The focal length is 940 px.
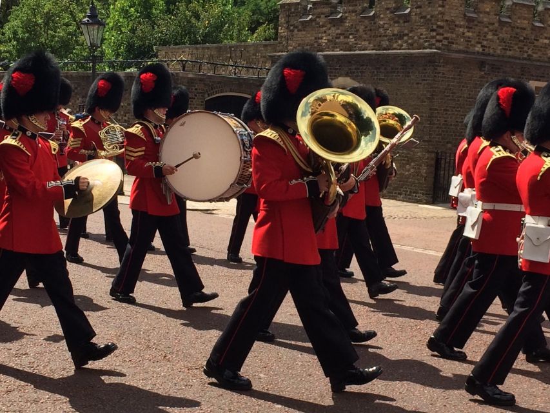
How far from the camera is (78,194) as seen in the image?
568 centimetres

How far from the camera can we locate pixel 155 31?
31.5 m

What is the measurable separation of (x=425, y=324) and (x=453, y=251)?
1.39 metres

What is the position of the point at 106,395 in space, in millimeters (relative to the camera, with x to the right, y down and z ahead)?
(-902, 1014, 5051)

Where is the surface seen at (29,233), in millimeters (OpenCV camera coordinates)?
(-1414, 158, 5442)

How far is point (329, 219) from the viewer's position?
5.48m

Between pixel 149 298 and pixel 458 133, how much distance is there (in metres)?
10.7

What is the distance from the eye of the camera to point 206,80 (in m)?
21.0

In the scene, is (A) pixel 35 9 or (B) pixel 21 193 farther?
(A) pixel 35 9

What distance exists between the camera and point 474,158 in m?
6.39

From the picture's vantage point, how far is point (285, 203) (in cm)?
522

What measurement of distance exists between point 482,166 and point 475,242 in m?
0.48

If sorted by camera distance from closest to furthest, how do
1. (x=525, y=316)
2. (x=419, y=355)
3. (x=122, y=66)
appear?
1. (x=525, y=316)
2. (x=419, y=355)
3. (x=122, y=66)

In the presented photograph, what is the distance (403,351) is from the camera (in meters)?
6.23

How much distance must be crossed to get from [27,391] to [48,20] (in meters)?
29.4

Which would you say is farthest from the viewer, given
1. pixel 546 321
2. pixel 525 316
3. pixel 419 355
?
pixel 546 321

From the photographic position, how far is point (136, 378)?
5.39 m

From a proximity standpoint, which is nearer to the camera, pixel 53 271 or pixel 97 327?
pixel 53 271

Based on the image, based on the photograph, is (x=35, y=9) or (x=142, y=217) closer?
(x=142, y=217)

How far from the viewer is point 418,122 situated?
16.7 m

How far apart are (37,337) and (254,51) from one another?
17.4 m

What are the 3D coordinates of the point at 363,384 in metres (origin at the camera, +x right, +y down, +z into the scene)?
(0.51, 1.02, 5.37)

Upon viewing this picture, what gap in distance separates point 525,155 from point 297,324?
2068mm
